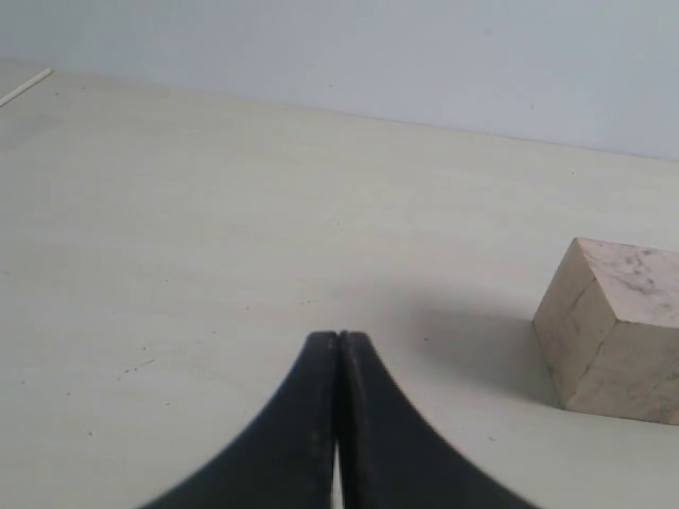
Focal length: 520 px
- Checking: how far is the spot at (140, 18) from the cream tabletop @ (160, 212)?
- roughly 31.4 cm
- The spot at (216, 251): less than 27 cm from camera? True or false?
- false
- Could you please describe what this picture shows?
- The picture shows a pale, lightly marked flat surface with a block on the right, dark pointed gripper fingers at the bottom, and a plain light background at the top.
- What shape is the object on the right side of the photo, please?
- It is a rectangular block with flat faces and straight edges.
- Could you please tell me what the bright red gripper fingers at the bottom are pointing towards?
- The gripper fingers are actually dark, nearly black, rather than bright red, and they point towards the pale surface.
